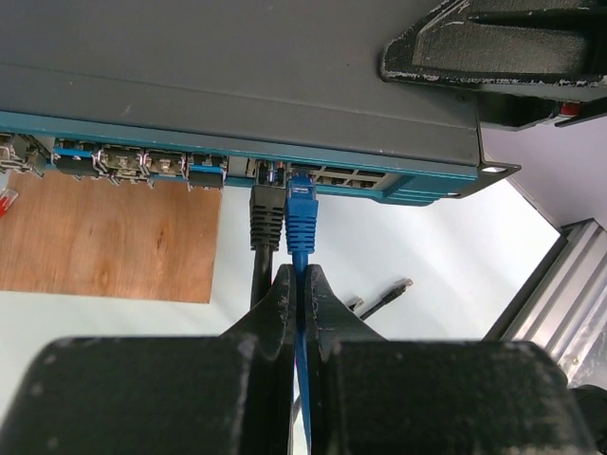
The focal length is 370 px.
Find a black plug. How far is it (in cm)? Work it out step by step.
Location: (265, 213)
Edges: (267, 187), (267, 245)
Apparent size = 245 - 187 = 58 px
Actual size ≈ 2.2 cm
Distance from the camera = focal length · actual size / apparent size = 370 · 2.2 / 58 = 14.0 cm
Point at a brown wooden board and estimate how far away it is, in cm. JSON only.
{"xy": [104, 237], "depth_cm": 39.1}
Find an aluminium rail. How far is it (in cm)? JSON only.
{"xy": [560, 284], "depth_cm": 49.3}
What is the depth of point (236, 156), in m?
0.142
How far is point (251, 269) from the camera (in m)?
0.422
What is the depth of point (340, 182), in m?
0.166
